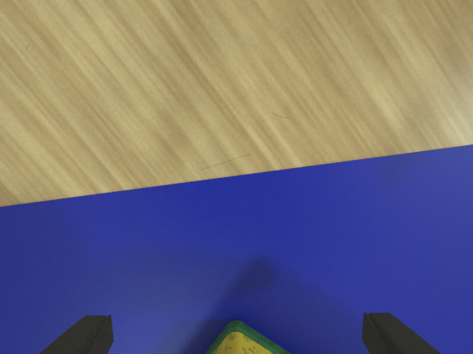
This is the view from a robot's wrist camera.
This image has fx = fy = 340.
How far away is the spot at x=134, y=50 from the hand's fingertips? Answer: 9.5 cm
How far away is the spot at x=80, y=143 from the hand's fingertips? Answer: 8.2 cm
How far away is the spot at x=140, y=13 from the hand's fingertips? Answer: 10.4 cm
